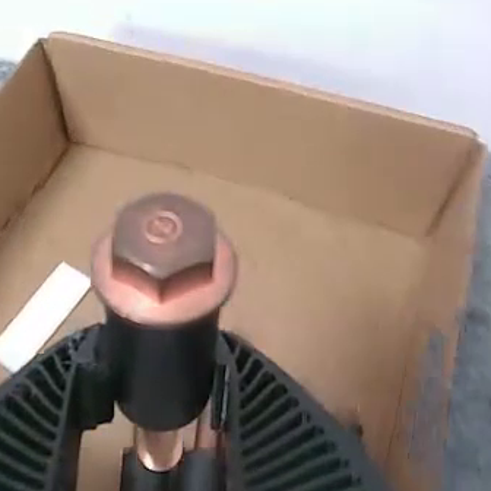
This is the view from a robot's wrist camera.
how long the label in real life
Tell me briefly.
5.1 cm end to end.
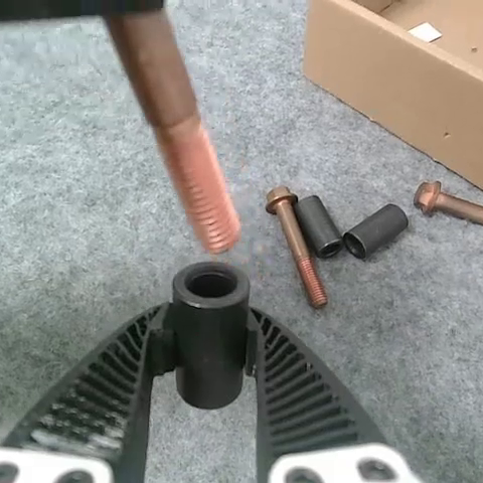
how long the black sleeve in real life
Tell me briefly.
4.1 cm end to end.
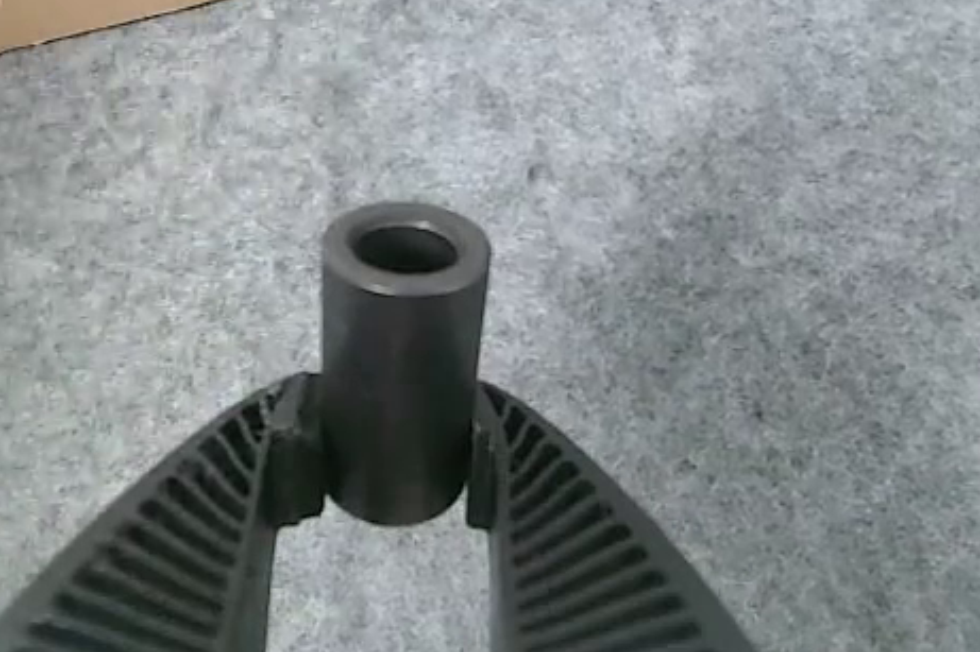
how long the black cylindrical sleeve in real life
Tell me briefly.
4.3 cm end to end.
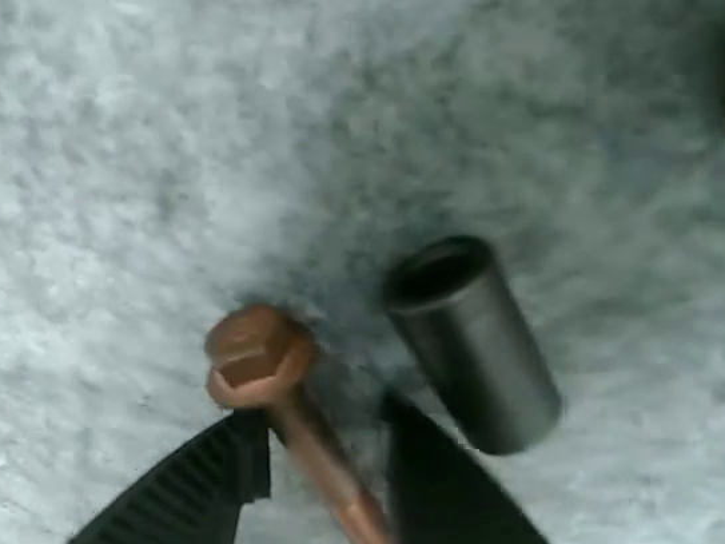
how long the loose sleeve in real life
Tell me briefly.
3.7 cm end to end.
